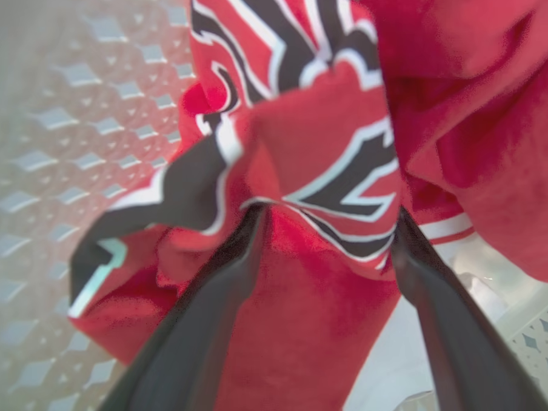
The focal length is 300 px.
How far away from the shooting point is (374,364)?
0.175 meters

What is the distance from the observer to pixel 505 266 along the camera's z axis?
15.9 centimetres

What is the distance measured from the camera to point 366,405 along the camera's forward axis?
0.171m

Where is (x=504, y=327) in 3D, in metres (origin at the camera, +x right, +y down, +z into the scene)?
(0.147, 0.079, 0.170)

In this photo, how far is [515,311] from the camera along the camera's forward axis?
0.167 m

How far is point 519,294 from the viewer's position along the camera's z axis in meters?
0.164

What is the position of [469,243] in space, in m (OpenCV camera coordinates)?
(0.114, 0.023, 0.159)

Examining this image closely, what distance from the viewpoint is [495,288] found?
166mm

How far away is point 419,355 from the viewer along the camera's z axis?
179mm

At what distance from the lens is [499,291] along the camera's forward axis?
166 mm

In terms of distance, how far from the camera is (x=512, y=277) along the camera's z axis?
161 millimetres
